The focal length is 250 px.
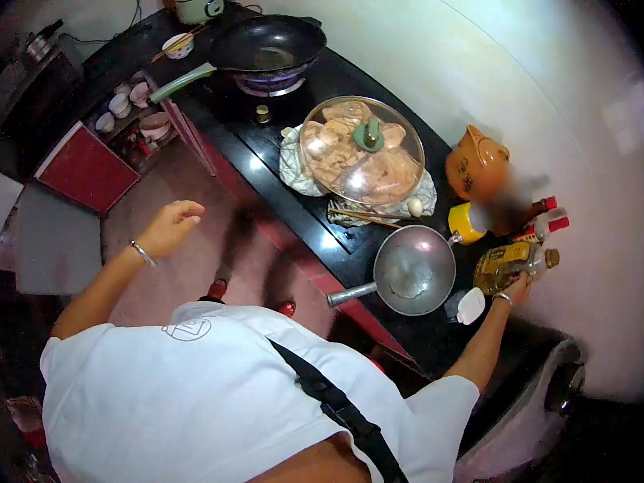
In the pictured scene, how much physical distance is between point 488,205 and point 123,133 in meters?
1.80

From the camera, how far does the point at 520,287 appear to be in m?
0.42

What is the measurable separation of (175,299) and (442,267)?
136.6 cm

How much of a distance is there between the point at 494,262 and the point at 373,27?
0.98 meters

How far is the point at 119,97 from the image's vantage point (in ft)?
2.70

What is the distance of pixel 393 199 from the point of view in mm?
614

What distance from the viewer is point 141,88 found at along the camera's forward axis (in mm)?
883

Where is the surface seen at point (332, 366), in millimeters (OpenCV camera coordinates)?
(13, 133, 242)

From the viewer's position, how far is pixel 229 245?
126.6cm

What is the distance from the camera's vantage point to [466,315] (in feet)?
1.71

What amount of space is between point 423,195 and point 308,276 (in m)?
0.79

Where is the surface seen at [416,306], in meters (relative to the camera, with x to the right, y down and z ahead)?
(0.227, 0.153, 0.546)

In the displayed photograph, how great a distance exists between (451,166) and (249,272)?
1.10 meters

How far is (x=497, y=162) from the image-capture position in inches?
20.07

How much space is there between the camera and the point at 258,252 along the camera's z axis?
1.28 m

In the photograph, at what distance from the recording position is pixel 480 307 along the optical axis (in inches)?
20.82

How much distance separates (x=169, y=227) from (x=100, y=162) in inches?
55.18

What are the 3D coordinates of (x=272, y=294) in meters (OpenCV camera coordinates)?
(-0.267, 0.290, 1.307)
